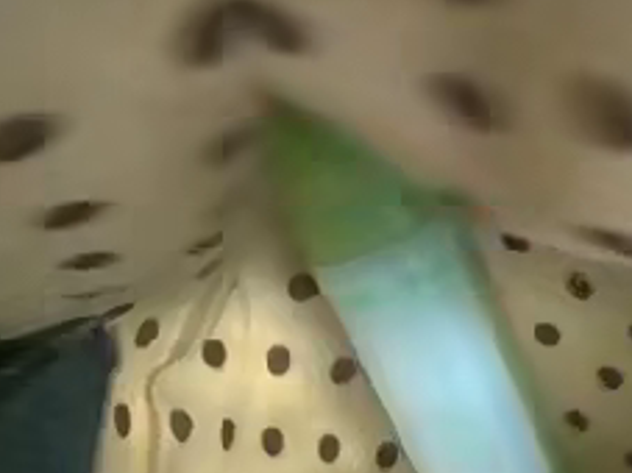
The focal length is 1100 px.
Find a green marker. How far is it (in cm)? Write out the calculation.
Location: (457, 421)
Edge pixels: (401, 445), (522, 382)
Span in the image = √((522 − 401)² + (445 − 382)²) = 136 px
True span ≈ 1.6 cm
Distance = focal length × true span / span in the image = 1100 × 1.6 / 136 = 12.9 cm
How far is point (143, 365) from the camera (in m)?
0.126
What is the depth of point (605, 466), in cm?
14.1
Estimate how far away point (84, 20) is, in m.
0.063
